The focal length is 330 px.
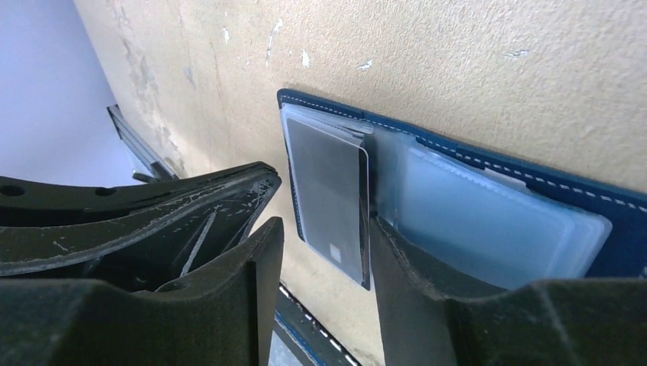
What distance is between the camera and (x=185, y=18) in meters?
0.22

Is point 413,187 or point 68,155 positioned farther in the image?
point 68,155

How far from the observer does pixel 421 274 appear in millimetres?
83

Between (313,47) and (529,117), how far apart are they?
9.2 cm

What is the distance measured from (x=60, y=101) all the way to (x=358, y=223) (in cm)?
61.2

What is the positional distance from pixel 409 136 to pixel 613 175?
0.06 m

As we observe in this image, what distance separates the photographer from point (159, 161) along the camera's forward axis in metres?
0.49

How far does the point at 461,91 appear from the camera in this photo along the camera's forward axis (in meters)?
0.10

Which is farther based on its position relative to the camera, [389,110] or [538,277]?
[389,110]

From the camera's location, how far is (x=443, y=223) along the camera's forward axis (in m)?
0.12

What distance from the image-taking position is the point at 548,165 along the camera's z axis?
0.311ft

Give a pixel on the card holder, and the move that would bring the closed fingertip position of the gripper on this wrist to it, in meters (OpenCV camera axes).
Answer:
(629, 237), offset (0.077, -0.003, -0.068)

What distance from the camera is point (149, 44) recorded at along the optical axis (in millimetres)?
298

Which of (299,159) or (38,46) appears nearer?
(299,159)

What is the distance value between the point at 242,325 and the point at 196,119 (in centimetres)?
25.3

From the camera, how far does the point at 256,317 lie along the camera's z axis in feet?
0.31

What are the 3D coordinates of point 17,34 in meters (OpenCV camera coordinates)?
(-0.441, -0.217, 0.463)

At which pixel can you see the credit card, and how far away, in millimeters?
(323, 168), 157 millimeters

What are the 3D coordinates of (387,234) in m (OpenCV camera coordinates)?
(0.021, 0.016, 0.117)
